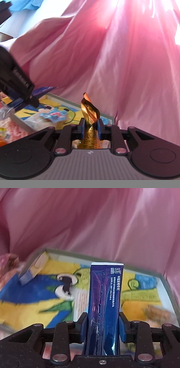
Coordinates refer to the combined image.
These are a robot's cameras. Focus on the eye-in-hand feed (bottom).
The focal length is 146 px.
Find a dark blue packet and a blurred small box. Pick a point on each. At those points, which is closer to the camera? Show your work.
Dark blue packet: at (104, 302), depth: about 15.1 cm
Blurred small box: at (33, 271), depth: about 30.8 cm
Comparison: 15.1 < 30.8
Answer: dark blue packet
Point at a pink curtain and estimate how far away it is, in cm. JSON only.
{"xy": [120, 205], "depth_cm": 38.7}
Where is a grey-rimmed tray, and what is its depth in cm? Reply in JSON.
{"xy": [165, 286], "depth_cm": 37.1}
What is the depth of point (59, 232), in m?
0.427
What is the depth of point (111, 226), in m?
0.403
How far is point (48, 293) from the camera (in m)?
0.292
